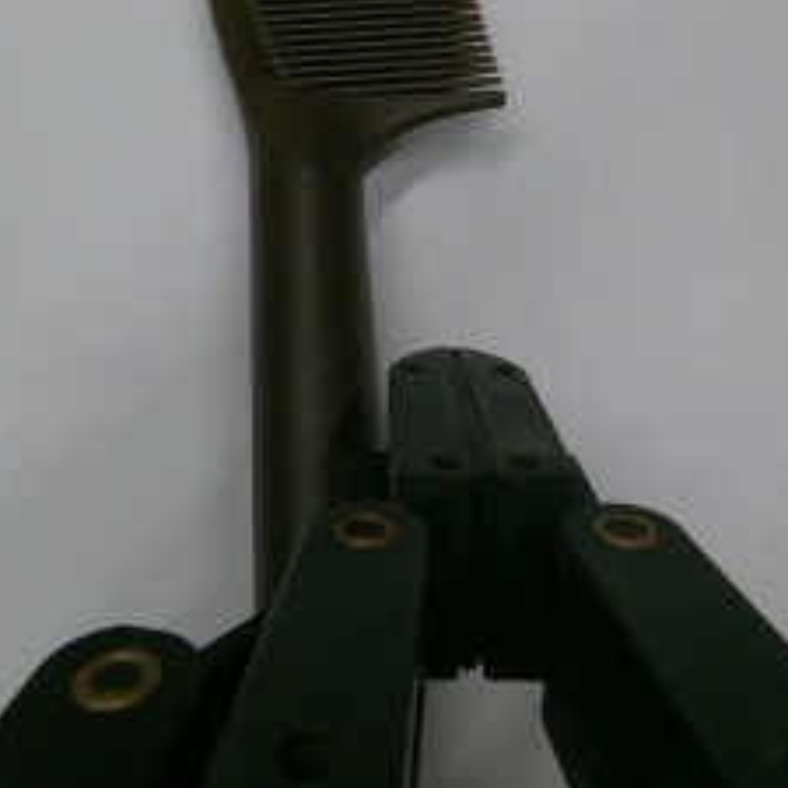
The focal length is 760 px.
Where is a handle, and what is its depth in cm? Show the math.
Pixel: (309, 246)
Opposite edges: (253, 381), (376, 381)
Span in the image = 376 − 253 = 123 px
Real span ≈ 1.6 cm
Distance from the camera = focal length × real span ÷ span in the image = 760 × 1.6 ÷ 123 = 9.9 cm
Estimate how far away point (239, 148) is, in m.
0.139
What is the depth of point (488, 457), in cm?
8.2
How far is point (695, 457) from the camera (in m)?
0.120
